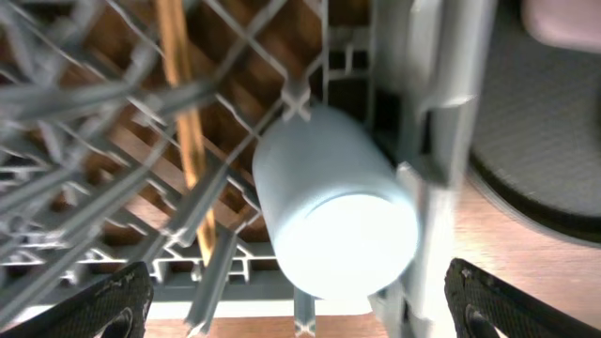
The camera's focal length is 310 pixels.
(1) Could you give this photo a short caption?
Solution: Pale blue cup in a wire rack
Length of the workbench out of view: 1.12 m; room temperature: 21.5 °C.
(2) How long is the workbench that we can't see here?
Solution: 1.12 m
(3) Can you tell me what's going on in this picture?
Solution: A blurry close-up looks down on a pale blue-green cup lying in a grey wire rack next to an orange-brown stick, with dark gripper tips at the lower edges.
(4) For pointing straight at the cup @ (333, 211), is the needed shift up or down in the camera frame? Use a full sentence.
Solution: Per the wrist feed, pointing the jaws at the cup @ (333, 211) needs a move up.
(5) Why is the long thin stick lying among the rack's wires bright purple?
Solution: It isn't purple; it's orange-brown.
(6) In this picture, how far from the camera is the cup @ (333, 211) in cm? No need to be exact. Use a full sentence.
Solution: The z-distance from the camera to the cup @ (333, 211) is 11 cm.
